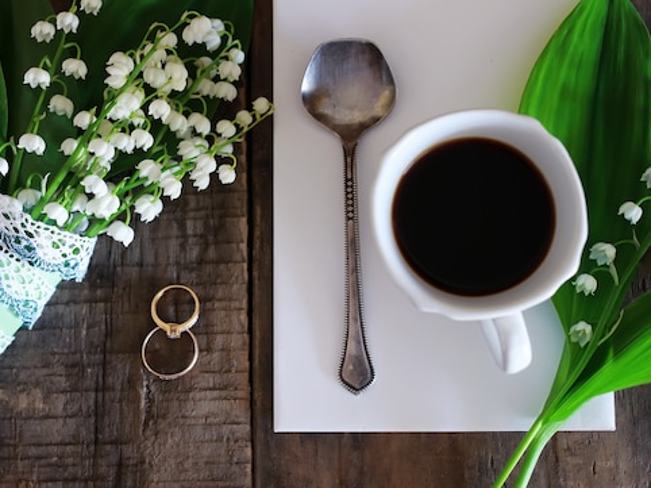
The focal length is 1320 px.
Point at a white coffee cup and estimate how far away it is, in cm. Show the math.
Position in the image: (549, 266)
Opposite edges: (462, 112), (522, 369)
Apparent size = √((522 − 462)² + (369 − 112)²) = 264 px
Real size ≈ 9.1 cm
Distance from the camera = focal length × real size ÷ apparent size = 1320 × 9.1 ÷ 264 = 45.5 cm
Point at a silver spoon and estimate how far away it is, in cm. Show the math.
Position in the image: (350, 112)
Opposite edges: (347, 39), (355, 391)
Apparent size = √((355 − 347)² + (391 − 39)²) = 352 px
Real size ≈ 13.5 cm
Distance from the camera = focal length × real size ÷ apparent size = 1320 × 13.5 ÷ 352 = 50.6 cm
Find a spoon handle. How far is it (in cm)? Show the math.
Position in the image: (353, 283)
Opposite edges: (350, 142), (355, 391)
Apparent size = √((355 − 350)² + (391 − 142)²) = 249 px
Real size ≈ 9.4 cm
Distance from the camera = focal length × real size ÷ apparent size = 1320 × 9.4 ÷ 249 = 49.8 cm
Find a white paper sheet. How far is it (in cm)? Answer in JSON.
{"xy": [431, 77], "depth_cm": 51.5}
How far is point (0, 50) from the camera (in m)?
0.51
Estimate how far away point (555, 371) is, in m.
0.50
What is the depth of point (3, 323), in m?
0.49
